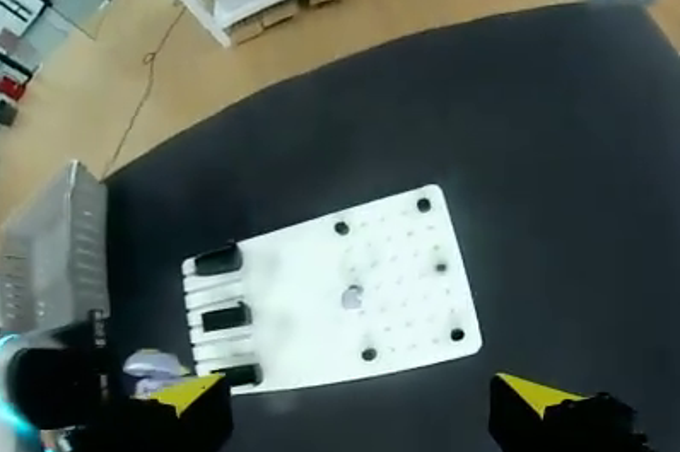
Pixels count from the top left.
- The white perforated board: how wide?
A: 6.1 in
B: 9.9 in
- A
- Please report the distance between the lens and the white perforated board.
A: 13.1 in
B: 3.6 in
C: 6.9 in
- A
